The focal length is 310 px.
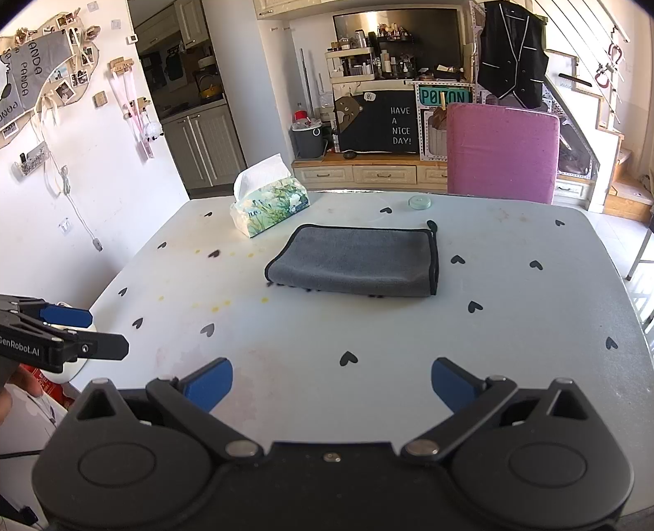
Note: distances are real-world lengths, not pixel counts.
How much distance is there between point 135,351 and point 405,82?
2.079 meters

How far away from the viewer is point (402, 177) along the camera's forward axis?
2171mm

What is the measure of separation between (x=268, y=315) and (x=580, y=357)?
1.653 ft

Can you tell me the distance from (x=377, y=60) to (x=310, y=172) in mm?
1032

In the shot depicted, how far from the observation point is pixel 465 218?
61.6cm

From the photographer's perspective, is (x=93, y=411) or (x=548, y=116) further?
(x=548, y=116)

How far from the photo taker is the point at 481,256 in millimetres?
518

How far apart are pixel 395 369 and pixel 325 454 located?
36.0 centimetres

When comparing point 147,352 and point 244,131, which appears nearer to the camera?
point 147,352

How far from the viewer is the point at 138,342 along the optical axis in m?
0.500

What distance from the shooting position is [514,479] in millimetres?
38

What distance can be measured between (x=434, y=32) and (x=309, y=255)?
2228 millimetres

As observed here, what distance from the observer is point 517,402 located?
0.067 metres

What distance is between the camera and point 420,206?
0.669 metres

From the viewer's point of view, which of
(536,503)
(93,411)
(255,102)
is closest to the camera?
(536,503)

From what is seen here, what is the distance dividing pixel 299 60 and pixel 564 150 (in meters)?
2.189

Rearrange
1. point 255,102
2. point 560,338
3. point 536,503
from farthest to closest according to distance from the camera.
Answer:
1. point 255,102
2. point 560,338
3. point 536,503

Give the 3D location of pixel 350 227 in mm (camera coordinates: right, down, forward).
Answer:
(49, -79, 638)

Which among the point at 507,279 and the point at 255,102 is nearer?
the point at 507,279

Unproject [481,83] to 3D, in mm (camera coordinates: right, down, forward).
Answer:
(961, -1174, 1512)

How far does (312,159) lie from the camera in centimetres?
235.4

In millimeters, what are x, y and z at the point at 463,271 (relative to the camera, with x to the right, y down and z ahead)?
(238, 9, 499)

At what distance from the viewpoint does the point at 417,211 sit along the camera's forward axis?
665 millimetres
